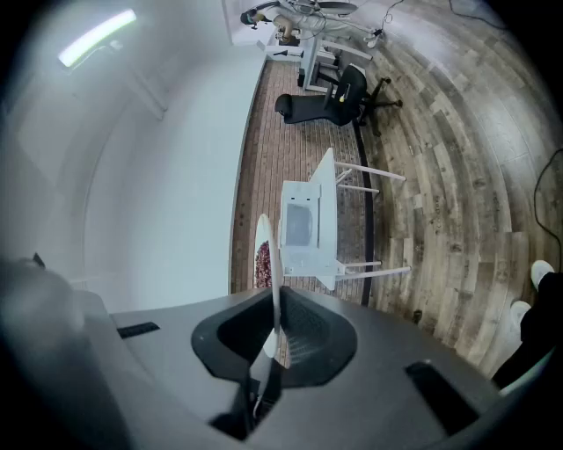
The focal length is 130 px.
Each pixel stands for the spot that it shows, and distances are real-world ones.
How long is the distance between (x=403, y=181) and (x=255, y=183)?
136.3cm

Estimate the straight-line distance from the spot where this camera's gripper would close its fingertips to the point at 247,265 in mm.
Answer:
1187

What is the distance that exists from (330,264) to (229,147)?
133.7cm

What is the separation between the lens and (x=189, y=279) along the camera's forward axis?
101.8cm

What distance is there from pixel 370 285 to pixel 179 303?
1976 mm

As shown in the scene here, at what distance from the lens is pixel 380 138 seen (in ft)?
3.533

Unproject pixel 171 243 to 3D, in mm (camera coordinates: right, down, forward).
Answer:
(-1043, 181, 1035)

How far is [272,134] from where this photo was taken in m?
1.326

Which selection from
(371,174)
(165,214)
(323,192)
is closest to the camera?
(323,192)

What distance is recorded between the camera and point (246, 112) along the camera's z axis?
47.66 inches

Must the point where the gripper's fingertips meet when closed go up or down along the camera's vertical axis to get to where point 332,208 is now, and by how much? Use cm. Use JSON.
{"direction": "up", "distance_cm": 13.2}

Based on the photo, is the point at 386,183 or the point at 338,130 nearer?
the point at 386,183

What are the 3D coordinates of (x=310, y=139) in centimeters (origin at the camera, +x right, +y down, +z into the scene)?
(33.2, -96.3, 134.4)

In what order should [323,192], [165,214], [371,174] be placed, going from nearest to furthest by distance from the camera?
[323,192] → [165,214] → [371,174]

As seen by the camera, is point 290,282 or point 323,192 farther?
point 290,282

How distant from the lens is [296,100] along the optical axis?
1.117 m

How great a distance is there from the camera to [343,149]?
1362 mm

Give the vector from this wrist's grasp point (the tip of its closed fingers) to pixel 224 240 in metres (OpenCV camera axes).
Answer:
(-0.479, 0.088, 0.970)

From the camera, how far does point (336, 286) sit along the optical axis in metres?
1.185

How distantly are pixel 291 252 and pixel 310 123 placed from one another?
1.559 meters

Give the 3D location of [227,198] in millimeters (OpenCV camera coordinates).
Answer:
(-478, -226, 1110)

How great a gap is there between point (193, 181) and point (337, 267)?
4.474ft

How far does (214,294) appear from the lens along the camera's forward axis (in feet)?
3.359

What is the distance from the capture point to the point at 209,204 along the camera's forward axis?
3.593 feet

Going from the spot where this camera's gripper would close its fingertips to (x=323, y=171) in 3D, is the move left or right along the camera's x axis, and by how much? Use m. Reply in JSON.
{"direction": "right", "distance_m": 0.277}

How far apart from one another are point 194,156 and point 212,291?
1328 millimetres
